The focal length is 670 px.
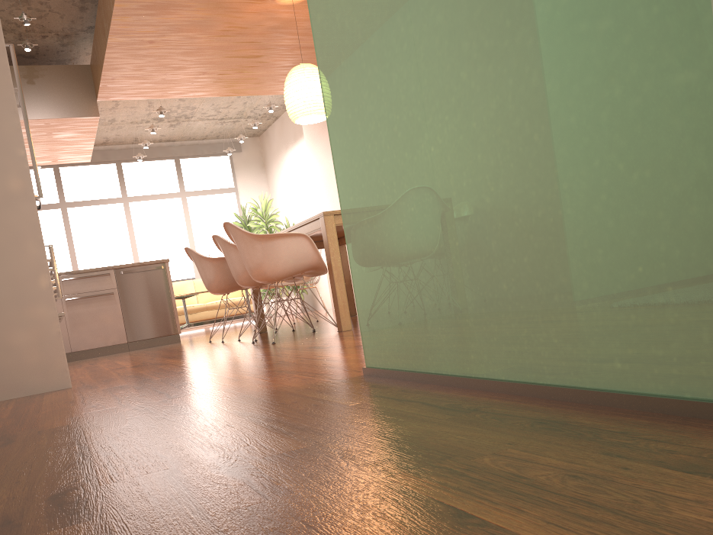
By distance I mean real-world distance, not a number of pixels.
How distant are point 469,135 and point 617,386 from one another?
62 cm

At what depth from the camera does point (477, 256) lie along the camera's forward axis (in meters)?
1.51

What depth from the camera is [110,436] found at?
1.71m

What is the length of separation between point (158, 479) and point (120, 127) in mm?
10790

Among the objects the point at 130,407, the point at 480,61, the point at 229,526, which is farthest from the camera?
the point at 130,407

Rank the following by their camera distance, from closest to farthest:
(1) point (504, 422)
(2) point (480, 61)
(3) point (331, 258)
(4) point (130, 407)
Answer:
(1) point (504, 422)
(2) point (480, 61)
(4) point (130, 407)
(3) point (331, 258)

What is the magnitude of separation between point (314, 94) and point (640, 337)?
497cm

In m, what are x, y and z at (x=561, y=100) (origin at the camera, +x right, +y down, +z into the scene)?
(0.36, -0.29, 1.23)

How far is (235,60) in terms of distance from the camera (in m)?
7.24

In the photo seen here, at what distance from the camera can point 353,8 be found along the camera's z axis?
74.4 inches

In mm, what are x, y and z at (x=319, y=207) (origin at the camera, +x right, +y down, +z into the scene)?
(-498, -793, 9100)

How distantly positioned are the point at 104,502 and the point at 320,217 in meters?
3.60

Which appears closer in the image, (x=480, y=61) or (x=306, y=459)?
(x=306, y=459)

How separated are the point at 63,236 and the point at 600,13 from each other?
11.7 meters

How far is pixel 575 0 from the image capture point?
1.17 meters

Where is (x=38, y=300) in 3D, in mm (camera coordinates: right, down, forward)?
(-1644, 170, 3470)

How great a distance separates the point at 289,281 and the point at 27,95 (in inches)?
157

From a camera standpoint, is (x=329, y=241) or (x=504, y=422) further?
(x=329, y=241)

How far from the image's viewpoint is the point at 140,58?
6.76 m

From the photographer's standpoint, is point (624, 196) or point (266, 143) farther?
point (266, 143)

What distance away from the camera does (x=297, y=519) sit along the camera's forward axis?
836 millimetres

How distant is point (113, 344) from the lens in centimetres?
687

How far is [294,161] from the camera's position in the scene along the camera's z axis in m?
11.7
